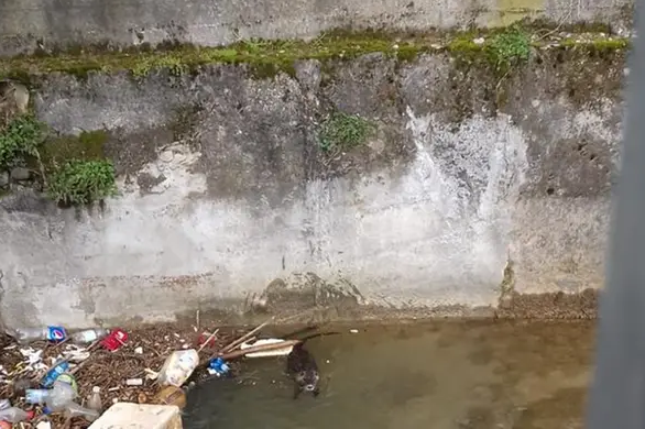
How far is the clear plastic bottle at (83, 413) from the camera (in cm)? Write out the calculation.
Edges: (63, 407), (96, 418)
Actual size ≈ 14.8 cm
Size in pixels = √((96 − 63)² + (418 − 407)²) = 35 px
Focal length ≈ 780 px
Distance from the camera = focal length × actual size / size in pixels = 780 × 14.8 / 35 = 329.8 cm
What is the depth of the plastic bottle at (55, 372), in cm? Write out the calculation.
Edges: (41, 386), (68, 363)
Actual size ≈ 16.0 cm
Size in pixels = √((68 − 41)² + (386 − 363)²) = 35 px
Distance from the camera = focal length × actual size / size in pixels = 780 × 16.0 / 35 = 356.6 cm
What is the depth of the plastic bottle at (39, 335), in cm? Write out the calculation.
Edges: (13, 334), (67, 333)
Actual size ≈ 26.3 cm
Size in pixels = √((67 − 13)² + (334 − 333)²) = 54 px
Distance from the camera = focal length × actual size / size in pixels = 780 × 26.3 / 54 = 379.9 cm
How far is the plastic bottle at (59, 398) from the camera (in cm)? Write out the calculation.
Edges: (60, 381), (60, 411)
Actual size ≈ 13.4 cm
Size in pixels = 411 − 381 = 30 px
Distance from the camera = focal length × actual size / size in pixels = 780 × 13.4 / 30 = 348.4 cm
